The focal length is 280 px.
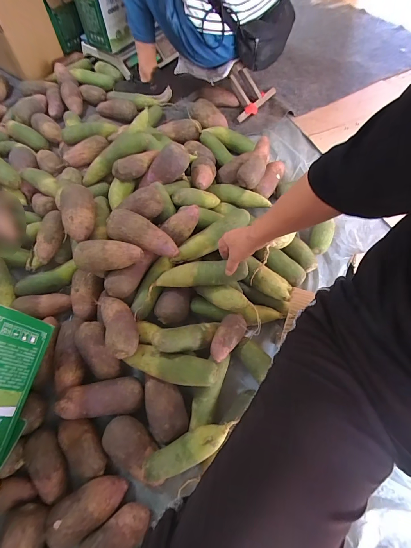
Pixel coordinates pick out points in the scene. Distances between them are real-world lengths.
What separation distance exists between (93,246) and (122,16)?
1.068 meters

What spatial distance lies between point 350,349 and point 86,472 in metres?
0.534

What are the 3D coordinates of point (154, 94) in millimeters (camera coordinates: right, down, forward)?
(-210, -742, 1167)

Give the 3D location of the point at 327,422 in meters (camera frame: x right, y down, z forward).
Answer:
(0.123, 0.150, 0.285)

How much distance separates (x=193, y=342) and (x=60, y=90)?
1137 millimetres

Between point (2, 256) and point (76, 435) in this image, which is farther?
point (2, 256)

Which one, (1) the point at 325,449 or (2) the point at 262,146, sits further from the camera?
(2) the point at 262,146

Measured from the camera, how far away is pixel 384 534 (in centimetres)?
52.2

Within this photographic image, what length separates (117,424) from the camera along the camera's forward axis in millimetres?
568

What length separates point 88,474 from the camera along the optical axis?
53.7cm

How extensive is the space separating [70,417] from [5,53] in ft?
4.729

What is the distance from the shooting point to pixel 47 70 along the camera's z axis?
125.5cm

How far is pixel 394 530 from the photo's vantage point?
0.526m

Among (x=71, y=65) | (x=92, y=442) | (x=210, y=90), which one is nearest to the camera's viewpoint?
(x=92, y=442)

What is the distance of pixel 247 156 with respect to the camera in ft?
2.868

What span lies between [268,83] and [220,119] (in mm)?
363

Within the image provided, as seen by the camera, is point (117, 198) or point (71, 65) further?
point (71, 65)

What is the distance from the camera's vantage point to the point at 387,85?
1.182m

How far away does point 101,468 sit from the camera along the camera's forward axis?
0.557 m

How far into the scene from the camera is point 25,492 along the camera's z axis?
1.782 feet

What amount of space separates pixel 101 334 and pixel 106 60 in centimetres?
121.9

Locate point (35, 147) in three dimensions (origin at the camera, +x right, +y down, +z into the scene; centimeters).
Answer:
(-62.3, -46.1, 103.2)

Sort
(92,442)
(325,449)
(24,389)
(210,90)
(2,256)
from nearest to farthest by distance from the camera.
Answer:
1. (325,449)
2. (24,389)
3. (92,442)
4. (2,256)
5. (210,90)
